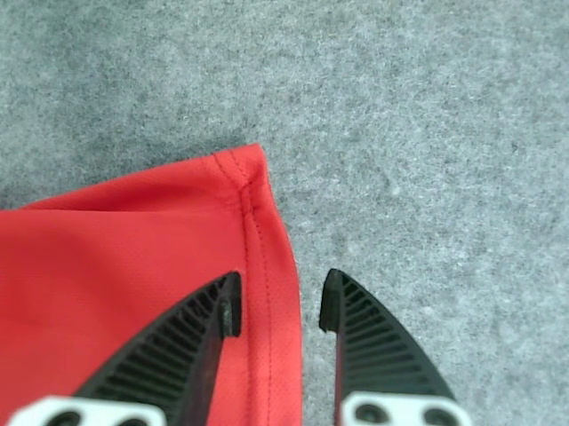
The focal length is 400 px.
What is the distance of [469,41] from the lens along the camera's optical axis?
17.4cm

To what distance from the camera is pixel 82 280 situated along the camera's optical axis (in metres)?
0.15

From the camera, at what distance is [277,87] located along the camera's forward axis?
7.00 inches

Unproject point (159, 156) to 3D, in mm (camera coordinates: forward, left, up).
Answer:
(178, 58, 25)

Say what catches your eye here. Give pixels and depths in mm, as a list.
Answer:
- red shirt (134, 267): 150 mm

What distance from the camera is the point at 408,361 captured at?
0.09 meters

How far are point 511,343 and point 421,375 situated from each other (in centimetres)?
9.5

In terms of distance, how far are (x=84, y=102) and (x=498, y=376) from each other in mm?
211

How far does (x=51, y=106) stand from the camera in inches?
7.25

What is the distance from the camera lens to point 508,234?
0.16 meters

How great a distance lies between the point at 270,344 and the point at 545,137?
0.14 metres

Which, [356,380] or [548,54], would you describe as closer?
[356,380]

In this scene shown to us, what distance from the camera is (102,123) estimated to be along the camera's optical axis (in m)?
0.18

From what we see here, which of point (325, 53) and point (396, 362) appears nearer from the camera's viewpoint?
point (396, 362)

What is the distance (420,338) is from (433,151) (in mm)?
77

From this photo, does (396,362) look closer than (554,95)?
Yes

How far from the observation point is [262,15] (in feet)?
0.60

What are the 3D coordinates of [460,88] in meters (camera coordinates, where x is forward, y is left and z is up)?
(0.172, -0.072, 0.053)
